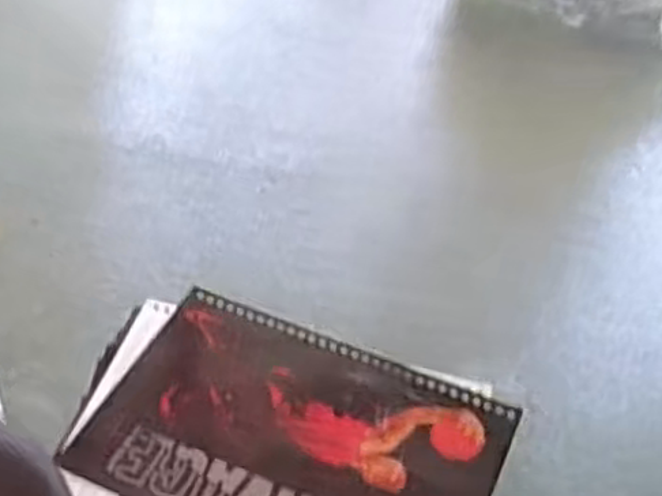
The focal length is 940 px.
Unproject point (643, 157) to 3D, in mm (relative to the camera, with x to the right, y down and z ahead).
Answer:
(262, -72, 840)

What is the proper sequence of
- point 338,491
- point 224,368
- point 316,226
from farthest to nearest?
1. point 316,226
2. point 224,368
3. point 338,491

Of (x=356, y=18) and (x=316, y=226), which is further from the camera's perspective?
(x=356, y=18)

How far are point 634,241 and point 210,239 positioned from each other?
318 mm

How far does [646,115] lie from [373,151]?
0.273 m

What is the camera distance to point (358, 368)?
51.3 centimetres

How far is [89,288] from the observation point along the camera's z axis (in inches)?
24.37

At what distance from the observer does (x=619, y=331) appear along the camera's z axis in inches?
25.28

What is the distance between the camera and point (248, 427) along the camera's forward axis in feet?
1.541

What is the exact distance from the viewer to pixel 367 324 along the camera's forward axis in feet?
2.069

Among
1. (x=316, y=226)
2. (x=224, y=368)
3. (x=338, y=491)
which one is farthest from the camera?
(x=316, y=226)

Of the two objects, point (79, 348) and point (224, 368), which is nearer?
point (224, 368)

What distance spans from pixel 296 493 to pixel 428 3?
2.305 feet

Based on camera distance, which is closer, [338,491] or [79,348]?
[338,491]

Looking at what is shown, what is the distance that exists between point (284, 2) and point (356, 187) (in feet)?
1.130

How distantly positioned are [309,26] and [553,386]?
516 millimetres

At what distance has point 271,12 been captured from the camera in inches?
39.24

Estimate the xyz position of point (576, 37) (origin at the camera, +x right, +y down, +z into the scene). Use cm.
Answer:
(24.0, -20.2, 99.3)

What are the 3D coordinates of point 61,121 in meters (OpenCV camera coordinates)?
(-0.224, -0.103, 0.786)

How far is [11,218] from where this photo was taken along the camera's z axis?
66.0cm

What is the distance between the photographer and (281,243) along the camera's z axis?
26.71 inches

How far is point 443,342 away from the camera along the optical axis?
24.70 inches

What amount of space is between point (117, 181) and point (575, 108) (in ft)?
1.401
